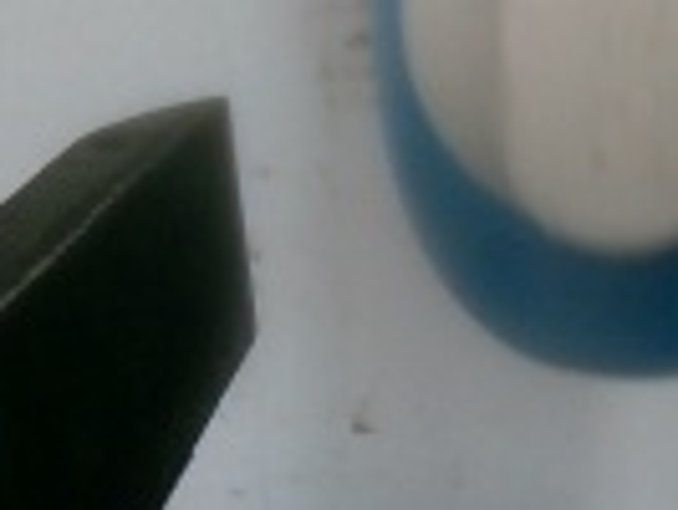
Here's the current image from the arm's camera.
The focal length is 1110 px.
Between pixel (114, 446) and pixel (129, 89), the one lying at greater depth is pixel (129, 89).
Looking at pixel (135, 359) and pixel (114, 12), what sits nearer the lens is pixel (135, 359).
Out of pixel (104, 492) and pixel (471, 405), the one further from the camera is pixel (471, 405).
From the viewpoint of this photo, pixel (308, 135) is 42.3 centimetres away.
